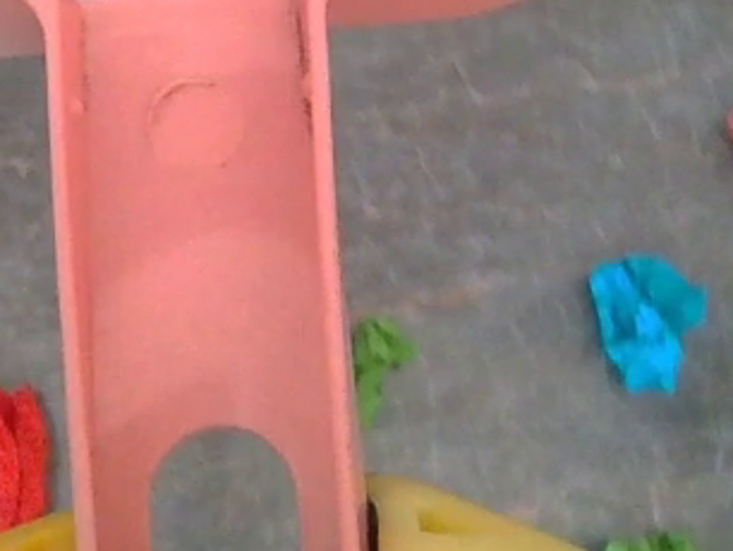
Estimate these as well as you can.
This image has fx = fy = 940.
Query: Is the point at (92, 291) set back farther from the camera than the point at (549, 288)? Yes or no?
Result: No
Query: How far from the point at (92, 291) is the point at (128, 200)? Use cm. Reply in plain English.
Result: 0.9 cm or so.
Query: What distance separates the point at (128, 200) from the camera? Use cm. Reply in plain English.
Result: About 8.8 cm.
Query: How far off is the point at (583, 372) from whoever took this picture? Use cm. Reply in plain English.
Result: Maybe 44.9 cm.
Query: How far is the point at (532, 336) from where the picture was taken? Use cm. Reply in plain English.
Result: Roughly 45.0 cm from the viewpoint.
